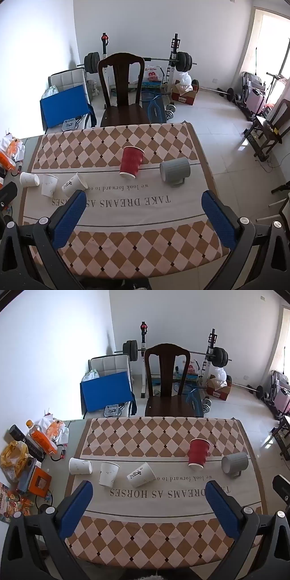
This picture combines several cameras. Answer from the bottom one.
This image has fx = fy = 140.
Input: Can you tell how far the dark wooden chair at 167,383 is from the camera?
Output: 50.6 inches.
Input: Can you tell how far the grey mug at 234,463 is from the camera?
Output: 18.2 inches.
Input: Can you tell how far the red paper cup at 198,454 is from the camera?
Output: 20.1 inches.
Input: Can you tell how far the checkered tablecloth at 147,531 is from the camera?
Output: 15.7 inches.
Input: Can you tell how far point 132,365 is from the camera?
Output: 86.9 inches.
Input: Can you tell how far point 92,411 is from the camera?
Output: 47.6 inches.
